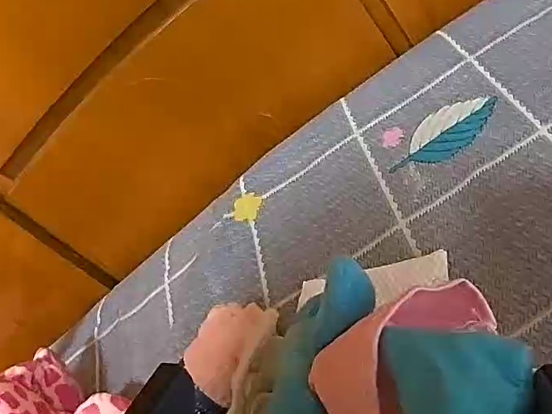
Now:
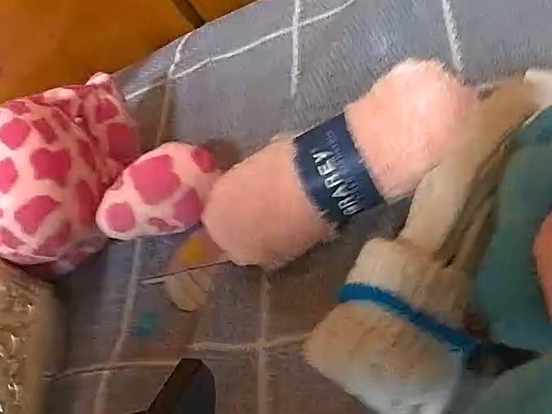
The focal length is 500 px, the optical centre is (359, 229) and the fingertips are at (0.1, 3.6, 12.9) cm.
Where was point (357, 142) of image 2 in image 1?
[193, 375]
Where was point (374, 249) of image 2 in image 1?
out of view
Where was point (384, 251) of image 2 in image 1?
out of view
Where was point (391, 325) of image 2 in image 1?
out of view
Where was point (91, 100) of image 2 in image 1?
[39, 371]
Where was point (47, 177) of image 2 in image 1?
out of view
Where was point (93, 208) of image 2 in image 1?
out of view
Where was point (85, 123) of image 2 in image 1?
[39, 388]
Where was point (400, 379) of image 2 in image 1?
out of view
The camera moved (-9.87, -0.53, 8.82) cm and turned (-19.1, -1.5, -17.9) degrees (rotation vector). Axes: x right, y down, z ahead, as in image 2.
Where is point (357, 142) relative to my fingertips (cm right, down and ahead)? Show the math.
Match in image 1: (193, 375)
Lens distortion: too large to triangulate
Estimated depth: about 19.9 cm
Right of the camera = (x - centre x) * depth / focal length = (357 - 359) * 19.9 / 500 = -0.1 cm
Down from the camera = (y - centre y) * depth / focal length = (142 - 229) * 19.9 / 500 = -3.5 cm
Offset = (right, down, depth) - fingertips = (-0.1, -3.5, 19.9) - (0.1, 3.6, 12.9) = (-0.2, -7.1, 7.0) cm
Between the fingers? no
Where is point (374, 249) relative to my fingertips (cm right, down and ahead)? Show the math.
Match in image 1: out of view, so can't triangulate
Estimated depth: about 16.6 cm
Right of the camera = (x - centre x) * depth / focal length = (374 - 359) * 16.6 / 500 = 0.5 cm
Down from the camera = (y - centre y) * depth / focal length = (249 - 229) * 16.6 / 500 = 0.7 cm
Offset = (right, down, depth) - fingertips = (0.5, 0.7, 16.6) - (0.1, 3.6, 12.9) = (0.4, -2.9, 3.7) cm
Between the fingers? no
